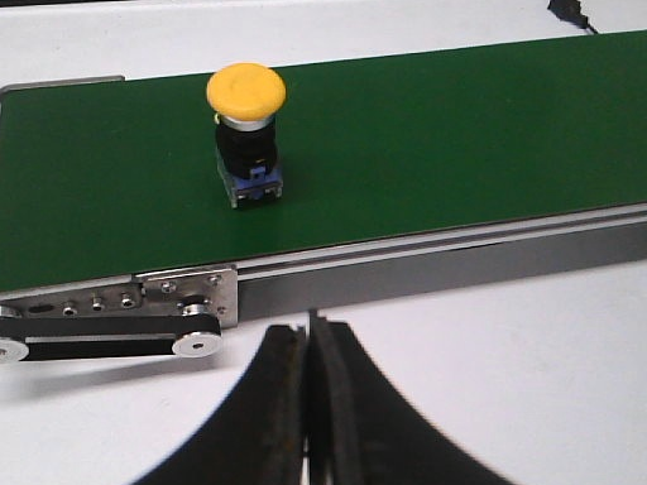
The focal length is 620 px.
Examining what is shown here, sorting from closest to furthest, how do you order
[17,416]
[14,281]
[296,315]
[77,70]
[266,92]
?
[266,92], [14,281], [17,416], [296,315], [77,70]

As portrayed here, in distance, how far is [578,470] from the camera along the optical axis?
353 millimetres

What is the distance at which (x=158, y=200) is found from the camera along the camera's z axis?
347mm

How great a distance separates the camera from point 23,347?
304 mm

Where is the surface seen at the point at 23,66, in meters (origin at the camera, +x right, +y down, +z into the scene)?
(-0.244, -0.143, 0.496)

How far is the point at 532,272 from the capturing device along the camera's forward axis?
16.59 inches

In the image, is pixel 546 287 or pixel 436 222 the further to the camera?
pixel 546 287

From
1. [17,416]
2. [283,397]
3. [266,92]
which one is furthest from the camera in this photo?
[17,416]

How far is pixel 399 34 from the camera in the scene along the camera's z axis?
554 millimetres

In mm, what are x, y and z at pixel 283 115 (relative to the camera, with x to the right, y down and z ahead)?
(-25, -81, 391)

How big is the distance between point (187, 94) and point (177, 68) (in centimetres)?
12.6

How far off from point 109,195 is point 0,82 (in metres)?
0.217

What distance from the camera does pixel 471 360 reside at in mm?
385

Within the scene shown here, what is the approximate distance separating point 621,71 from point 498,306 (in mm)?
189

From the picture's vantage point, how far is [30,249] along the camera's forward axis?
0.322 metres

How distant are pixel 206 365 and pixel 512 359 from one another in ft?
0.609

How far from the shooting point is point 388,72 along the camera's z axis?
1.380 ft

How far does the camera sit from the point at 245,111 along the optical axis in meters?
0.285

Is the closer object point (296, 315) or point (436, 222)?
point (436, 222)

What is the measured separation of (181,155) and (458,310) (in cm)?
19.9

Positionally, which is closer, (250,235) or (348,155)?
(250,235)

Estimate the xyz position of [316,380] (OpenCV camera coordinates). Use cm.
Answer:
(-0.1, 2.4, 10.9)

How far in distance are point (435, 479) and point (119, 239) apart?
0.950ft
